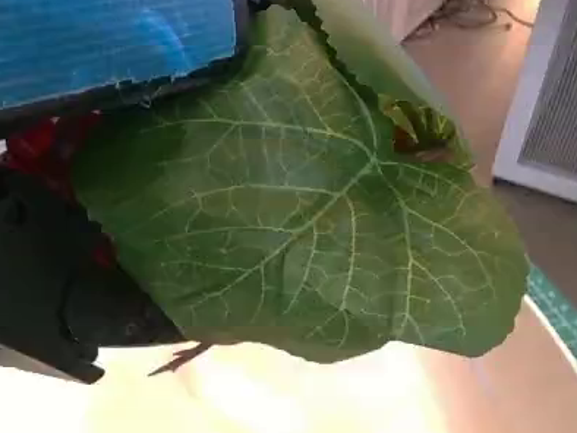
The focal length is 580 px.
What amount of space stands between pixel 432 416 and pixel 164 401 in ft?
0.400

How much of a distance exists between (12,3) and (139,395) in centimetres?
24.5

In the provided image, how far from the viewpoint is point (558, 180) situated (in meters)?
1.390

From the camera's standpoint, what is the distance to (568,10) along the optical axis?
1.180 meters

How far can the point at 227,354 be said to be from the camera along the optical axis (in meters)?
0.291

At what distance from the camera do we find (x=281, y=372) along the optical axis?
28.3 cm

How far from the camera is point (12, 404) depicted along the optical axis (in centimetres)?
22.4

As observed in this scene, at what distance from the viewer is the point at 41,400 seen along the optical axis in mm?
239

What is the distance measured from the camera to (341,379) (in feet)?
0.919

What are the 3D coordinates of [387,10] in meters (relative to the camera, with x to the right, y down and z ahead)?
(0.341, -0.713, 1.988)

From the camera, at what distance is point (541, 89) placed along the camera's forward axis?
4.218 feet

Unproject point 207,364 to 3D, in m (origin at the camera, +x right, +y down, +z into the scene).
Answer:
(-0.041, 0.074, 0.286)

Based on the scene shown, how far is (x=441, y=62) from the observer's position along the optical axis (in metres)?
2.111

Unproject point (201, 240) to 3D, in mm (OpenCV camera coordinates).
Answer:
(-12, 3, 76)
